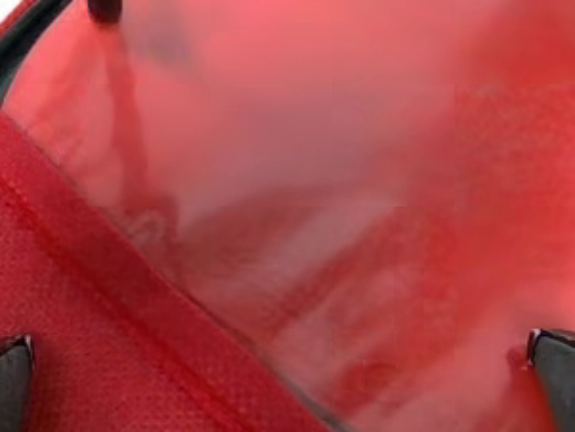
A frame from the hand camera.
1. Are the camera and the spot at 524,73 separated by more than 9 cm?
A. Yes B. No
A
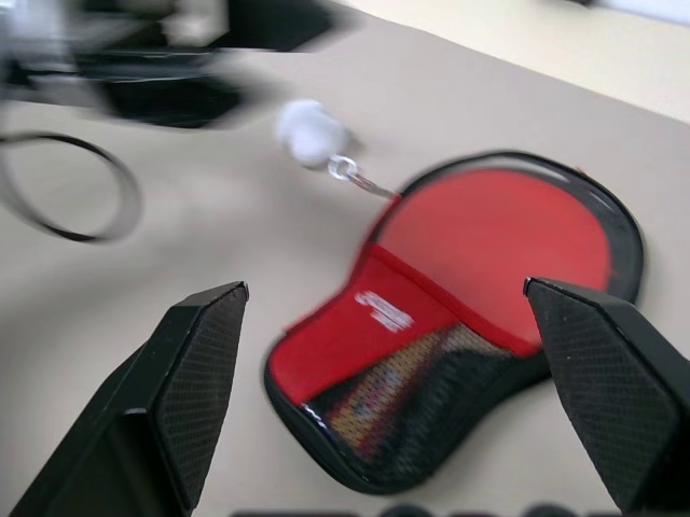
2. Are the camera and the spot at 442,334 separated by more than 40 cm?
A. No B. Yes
A
